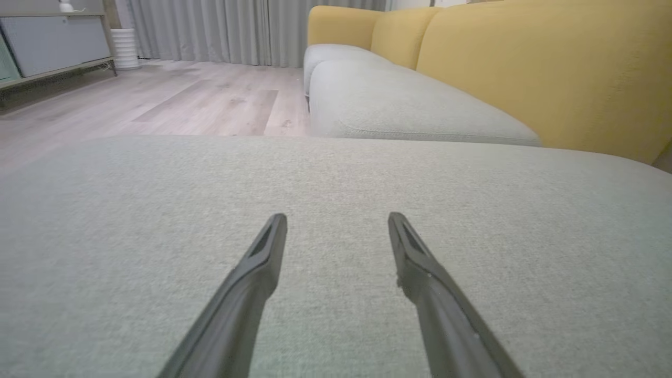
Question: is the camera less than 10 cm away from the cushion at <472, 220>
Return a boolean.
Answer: false

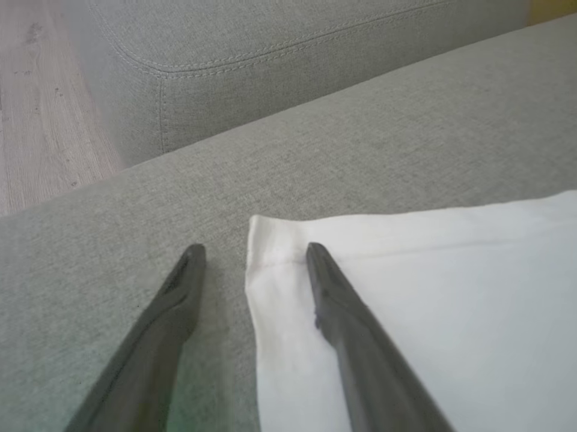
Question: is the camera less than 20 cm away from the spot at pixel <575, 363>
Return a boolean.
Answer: true

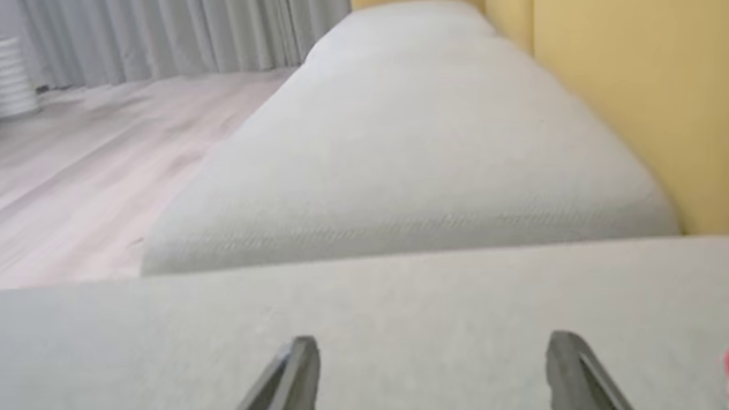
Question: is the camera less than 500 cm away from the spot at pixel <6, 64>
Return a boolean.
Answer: true

